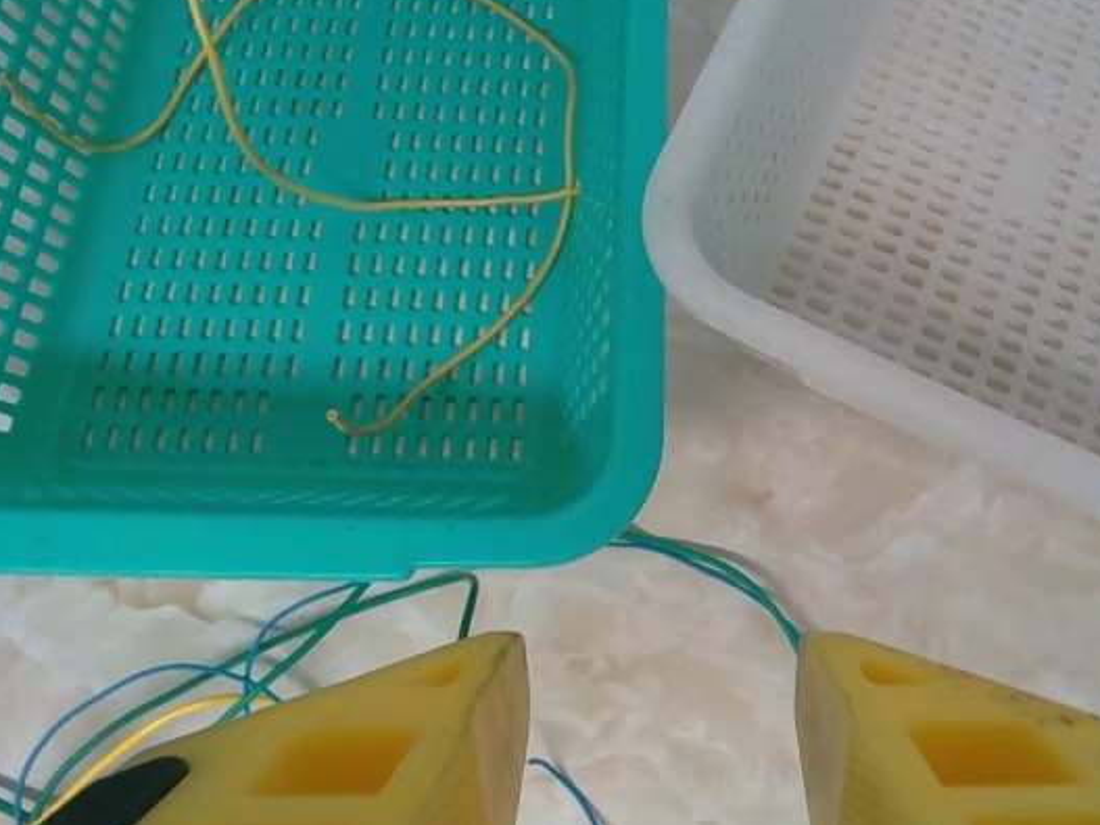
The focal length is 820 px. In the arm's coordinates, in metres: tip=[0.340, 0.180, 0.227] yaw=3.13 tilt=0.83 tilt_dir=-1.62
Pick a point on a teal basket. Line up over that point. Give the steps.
Teal basket: at (188, 312)
Spot straight below the gripper: (638, 680)
Offset right in the picture: about -0.182 m
Offset up in the picture: about 0.138 m
Picture right, in the arm's axes = (cos(yaw), sin(yaw)) = (cos(3.13), sin(3.13)) = (-1.000, 0.012)
Picture up, in the arm's axes = (-sin(yaw), cos(yaw)) = (-0.012, -1.000)
Move = offset right * picture right + offset up * picture up = -0.182 * (-1.000, 0.012) + 0.138 * (-0.012, -1.000) = (0.180, -0.140) m
Goal = tip + move = (0.340, 0.180) + (0.180, -0.140) = (0.520, 0.040) m
Length of the move = sqrt(0.180^2 + (-0.140)^2) = 0.228 m
Lined up to begin with (within 0.02 m)? 0.228 >= 0.02, so no
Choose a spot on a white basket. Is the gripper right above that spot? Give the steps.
White basket: at (990, 174)
Spot straight below the gripper: (638, 680)
Offset right in the picture: about 0.157 m
Offset up in the picture: about 0.212 m
Picture right, in the arm's axes = (cos(yaw), sin(yaw)) = (cos(3.13), sin(3.13)) = (-1.000, 0.012)
Picture up, in the arm's axes = (-sin(yaw), cos(yaw)) = (-0.012, -1.000)
Move = offset right * picture right + offset up * picture up = 0.157 * (-1.000, 0.012) + 0.212 * (-0.012, -1.000) = (-0.160, -0.210) m
Goal = tip + move = (0.340, 0.180) + (-0.160, -0.210) = (0.180, -0.030) m
Length of the move = sqrt((-0.160)^2 + (-0.210)^2) = 0.264 m
Lined up (within 0.02 m)? 0.264 >= 0.02, so no
